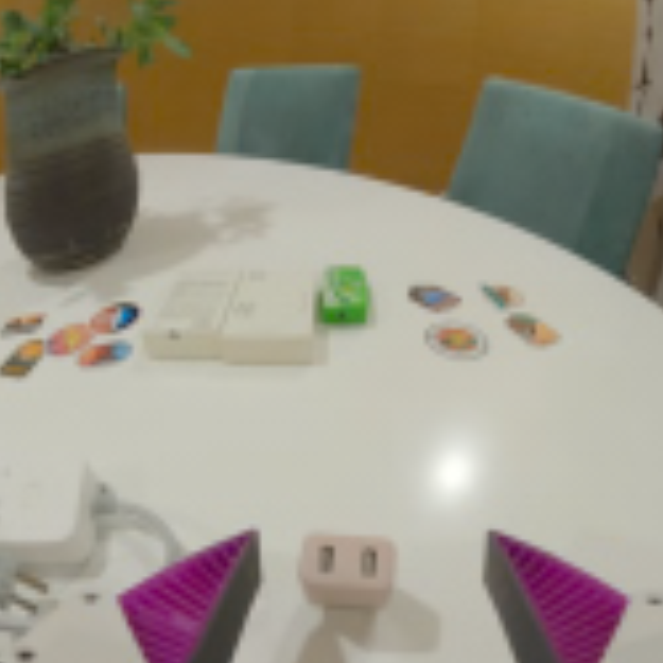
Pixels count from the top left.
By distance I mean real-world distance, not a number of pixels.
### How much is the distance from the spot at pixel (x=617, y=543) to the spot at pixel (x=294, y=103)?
1.40 m

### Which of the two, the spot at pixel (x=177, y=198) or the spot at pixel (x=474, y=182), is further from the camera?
the spot at pixel (x=474, y=182)

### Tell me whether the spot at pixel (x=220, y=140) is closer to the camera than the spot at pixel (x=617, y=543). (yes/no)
no

